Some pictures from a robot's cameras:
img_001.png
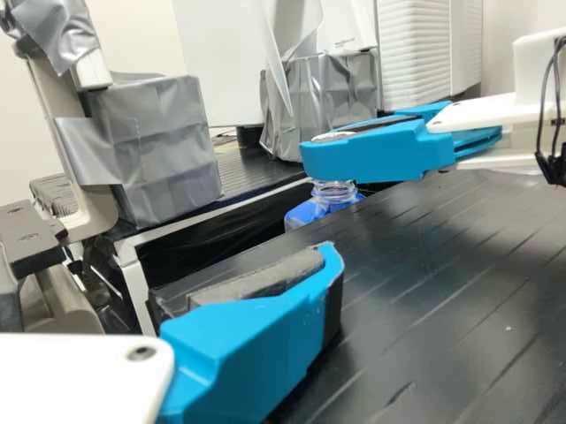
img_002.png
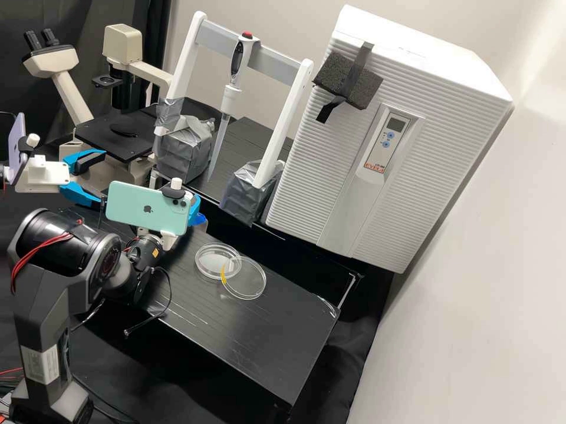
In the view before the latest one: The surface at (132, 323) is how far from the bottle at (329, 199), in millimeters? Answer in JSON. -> {"estimate_mm": 214}
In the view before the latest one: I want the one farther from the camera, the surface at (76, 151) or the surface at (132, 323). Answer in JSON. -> {"estimate": "surface at (132, 323)"}
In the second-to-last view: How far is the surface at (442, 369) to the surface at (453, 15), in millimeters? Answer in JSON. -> {"estimate_mm": 554}
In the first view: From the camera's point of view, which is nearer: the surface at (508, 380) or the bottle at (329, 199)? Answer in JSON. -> {"estimate": "surface at (508, 380)"}
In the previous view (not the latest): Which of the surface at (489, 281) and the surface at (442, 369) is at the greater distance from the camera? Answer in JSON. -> {"estimate": "surface at (489, 281)"}
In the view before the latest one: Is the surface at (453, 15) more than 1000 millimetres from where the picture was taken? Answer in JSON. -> {"estimate": false}
